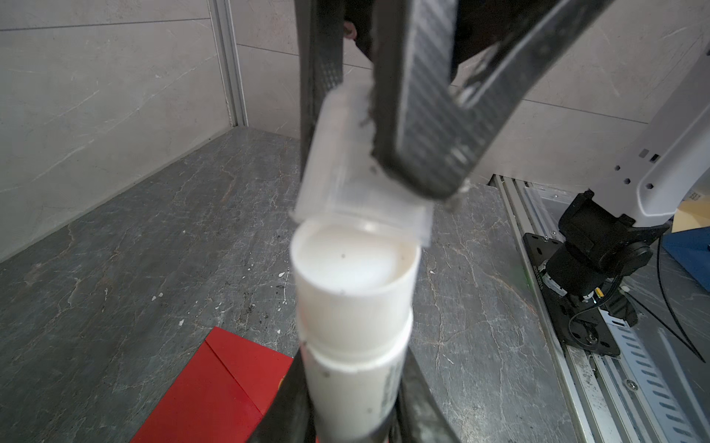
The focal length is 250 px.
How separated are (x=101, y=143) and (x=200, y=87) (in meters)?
0.250

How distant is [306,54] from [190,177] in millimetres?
537

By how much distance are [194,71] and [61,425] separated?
60.1 centimetres

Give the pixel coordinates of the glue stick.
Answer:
(353, 292)

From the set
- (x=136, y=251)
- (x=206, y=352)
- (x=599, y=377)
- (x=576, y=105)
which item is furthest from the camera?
(x=576, y=105)

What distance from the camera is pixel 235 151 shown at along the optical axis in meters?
0.588

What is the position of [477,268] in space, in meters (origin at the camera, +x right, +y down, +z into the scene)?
(0.201, 0.089, 0.403)

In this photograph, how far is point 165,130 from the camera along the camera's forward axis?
0.532m

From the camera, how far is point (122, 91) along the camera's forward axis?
0.439 metres

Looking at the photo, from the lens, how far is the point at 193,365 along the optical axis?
25.9cm

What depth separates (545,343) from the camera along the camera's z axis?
0.321 metres

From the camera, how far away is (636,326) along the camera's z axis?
0.352 meters

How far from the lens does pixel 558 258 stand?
1.205 ft

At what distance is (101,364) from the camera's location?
0.251 m

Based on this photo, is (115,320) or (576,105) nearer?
(115,320)

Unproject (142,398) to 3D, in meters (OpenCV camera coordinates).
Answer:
(-0.202, 0.168, 0.236)

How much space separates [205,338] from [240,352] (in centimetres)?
4.6

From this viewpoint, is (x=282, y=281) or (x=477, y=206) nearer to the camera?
(x=282, y=281)
